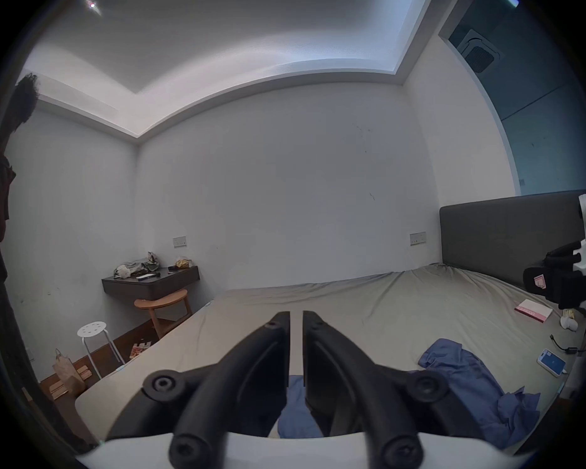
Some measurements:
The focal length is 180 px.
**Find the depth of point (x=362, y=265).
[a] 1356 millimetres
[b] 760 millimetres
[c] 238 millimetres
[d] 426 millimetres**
a

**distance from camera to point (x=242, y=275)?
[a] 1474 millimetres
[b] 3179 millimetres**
a

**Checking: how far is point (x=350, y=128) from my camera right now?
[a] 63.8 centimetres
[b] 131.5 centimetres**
b

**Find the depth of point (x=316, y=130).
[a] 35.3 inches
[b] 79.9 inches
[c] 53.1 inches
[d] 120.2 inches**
c

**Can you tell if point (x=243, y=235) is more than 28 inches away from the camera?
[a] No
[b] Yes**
b

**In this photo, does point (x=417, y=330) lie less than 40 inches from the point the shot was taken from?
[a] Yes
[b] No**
a

